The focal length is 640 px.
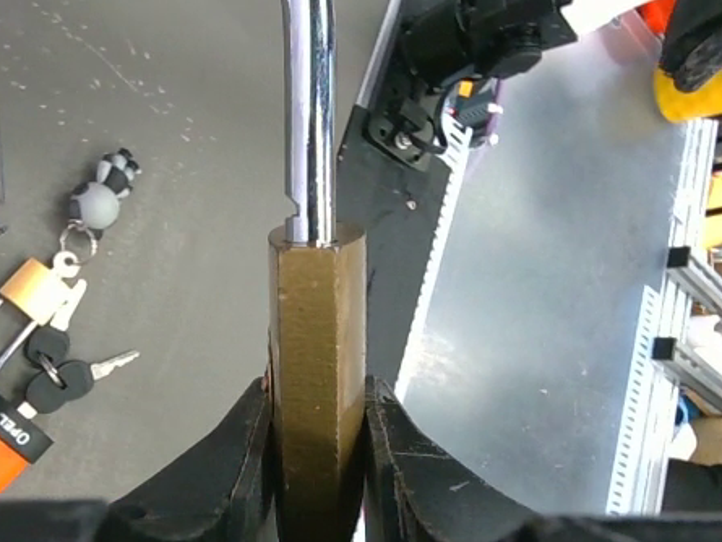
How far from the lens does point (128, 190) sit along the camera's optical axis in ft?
1.26

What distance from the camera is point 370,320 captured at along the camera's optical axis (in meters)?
0.50

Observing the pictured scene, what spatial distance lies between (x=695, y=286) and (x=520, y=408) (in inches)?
14.89

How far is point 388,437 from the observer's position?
10.4 cm

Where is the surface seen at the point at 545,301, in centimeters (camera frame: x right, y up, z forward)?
(18.8, -3.2, 66.0)

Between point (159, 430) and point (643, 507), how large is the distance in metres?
0.62

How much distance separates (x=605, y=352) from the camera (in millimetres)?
726

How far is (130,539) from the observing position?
0.131 ft

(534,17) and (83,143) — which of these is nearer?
(83,143)

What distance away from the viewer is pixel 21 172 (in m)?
0.35

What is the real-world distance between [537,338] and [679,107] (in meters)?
0.39

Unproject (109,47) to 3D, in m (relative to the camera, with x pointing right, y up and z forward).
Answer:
(-0.155, 0.138, 0.389)

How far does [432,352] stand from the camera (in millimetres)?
547

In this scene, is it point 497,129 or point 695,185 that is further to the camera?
point 695,185

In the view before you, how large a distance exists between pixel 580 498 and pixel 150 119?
0.57 meters

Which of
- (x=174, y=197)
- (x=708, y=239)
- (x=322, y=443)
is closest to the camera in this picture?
(x=322, y=443)

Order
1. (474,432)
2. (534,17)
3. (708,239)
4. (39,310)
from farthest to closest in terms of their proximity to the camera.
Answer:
(708,239)
(474,432)
(534,17)
(39,310)

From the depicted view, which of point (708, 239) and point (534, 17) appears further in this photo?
point (708, 239)

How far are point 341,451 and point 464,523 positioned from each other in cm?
3.2

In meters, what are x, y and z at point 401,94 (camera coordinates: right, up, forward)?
(0.033, 0.145, 0.537)

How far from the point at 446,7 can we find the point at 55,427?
1.350 ft

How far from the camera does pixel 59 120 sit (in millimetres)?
365

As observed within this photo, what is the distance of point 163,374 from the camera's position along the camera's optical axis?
391mm
